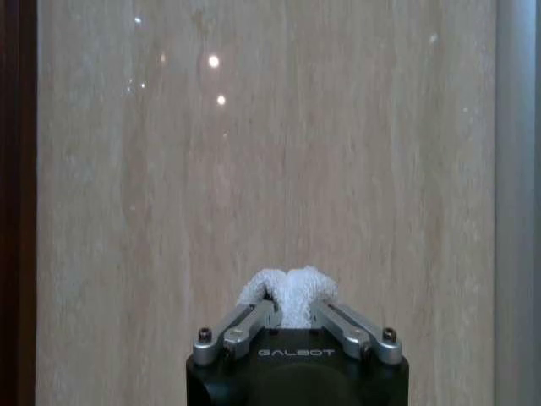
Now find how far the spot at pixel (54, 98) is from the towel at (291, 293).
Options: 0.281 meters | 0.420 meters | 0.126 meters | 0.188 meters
0.281 meters
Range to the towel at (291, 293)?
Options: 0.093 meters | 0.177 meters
0.177 meters
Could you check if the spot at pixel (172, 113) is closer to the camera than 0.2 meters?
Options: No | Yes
No
